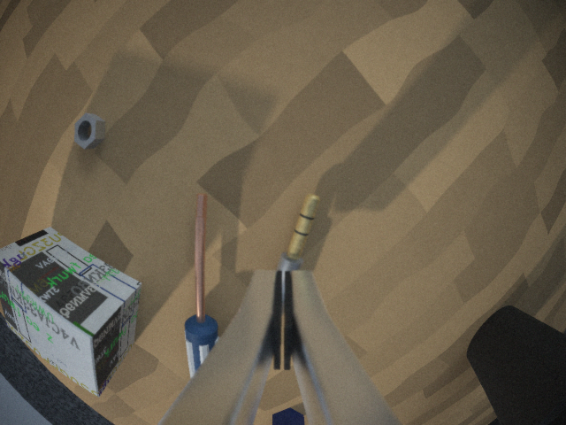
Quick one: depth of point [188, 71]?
9.8 centimetres
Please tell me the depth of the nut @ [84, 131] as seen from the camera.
9.9 centimetres
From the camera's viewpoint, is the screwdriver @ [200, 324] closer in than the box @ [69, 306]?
No
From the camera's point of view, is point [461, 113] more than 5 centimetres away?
Yes
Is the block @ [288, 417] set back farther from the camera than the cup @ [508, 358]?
Yes
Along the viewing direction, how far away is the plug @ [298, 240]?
10.8 centimetres
